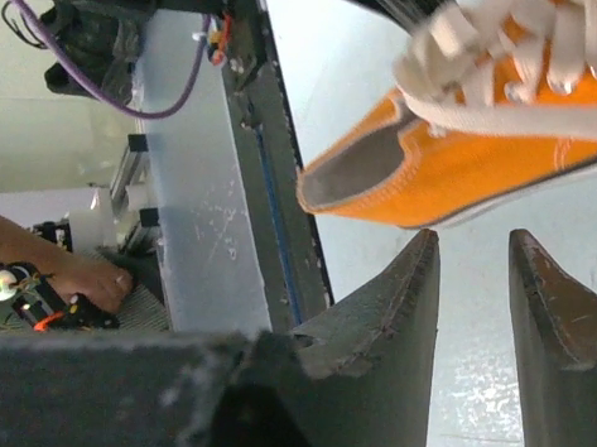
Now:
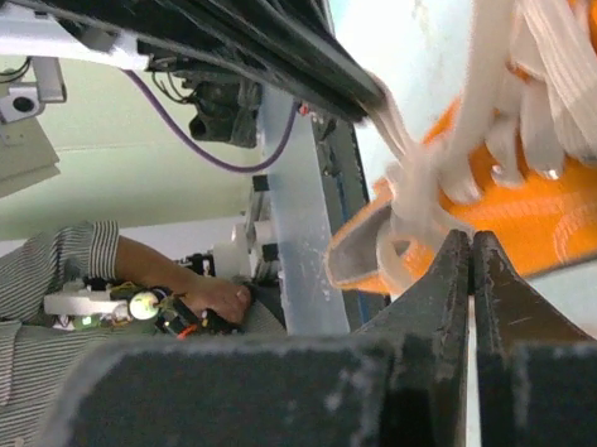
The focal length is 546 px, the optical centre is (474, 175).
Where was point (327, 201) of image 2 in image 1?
[240, 154]
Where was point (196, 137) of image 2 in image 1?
[54, 89]
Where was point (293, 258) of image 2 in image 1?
[180, 222]
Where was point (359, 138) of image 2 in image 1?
[289, 87]
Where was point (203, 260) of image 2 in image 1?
[56, 229]
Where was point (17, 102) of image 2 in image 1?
out of view
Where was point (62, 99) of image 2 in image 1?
out of view
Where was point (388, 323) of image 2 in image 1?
on the gripper
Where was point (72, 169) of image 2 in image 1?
out of view
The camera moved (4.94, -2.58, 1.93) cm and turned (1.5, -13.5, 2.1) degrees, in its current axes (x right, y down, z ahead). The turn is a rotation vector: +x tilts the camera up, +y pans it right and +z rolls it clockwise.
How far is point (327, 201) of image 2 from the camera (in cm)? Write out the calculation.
Match in image 1: (240, 154)
Lens distortion: small
Without the rotation = (240, 154) rotated by (-1.5, 13.5, -2.1) degrees = (380, 175)
Shift in x = 380 − 327 = 53 px
Pixels from centre = 380 − 474 = -94 px
Depth = (focal length × move right − pixels from centre × move ahead) / shift = (546 × 4.94 − (-94) × 1.93) / 53 = (2697.24 − (-181.42)) / 53 = 2878.66 / 53 = 54.3 cm
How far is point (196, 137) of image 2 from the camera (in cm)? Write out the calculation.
Match in image 1: (54, 89)
Lens distortion: too large to triangulate
Depth ≈ 100.4 cm
